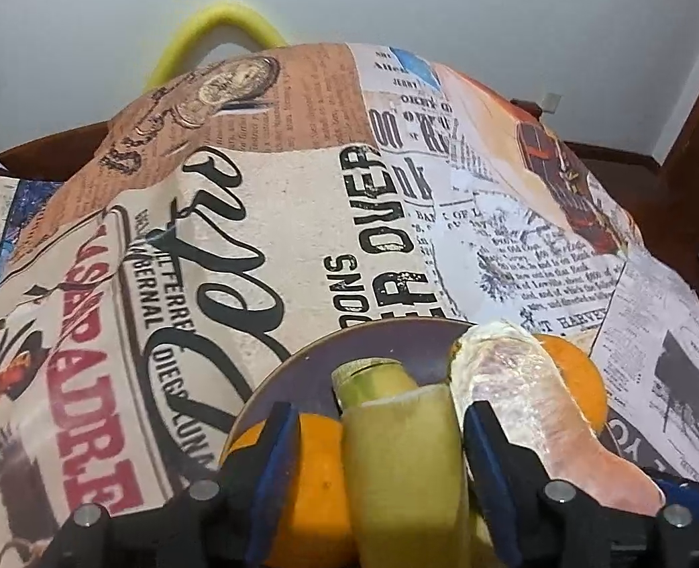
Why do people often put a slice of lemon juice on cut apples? The acid in the juice slows the apples from turning brown.
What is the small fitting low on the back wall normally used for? Plugging in electrical devices
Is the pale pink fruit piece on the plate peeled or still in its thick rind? It has been peeled out of its thick rind.
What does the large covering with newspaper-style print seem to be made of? It seems to be made of fabric.
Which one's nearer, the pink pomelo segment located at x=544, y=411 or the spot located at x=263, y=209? pink pomelo segment
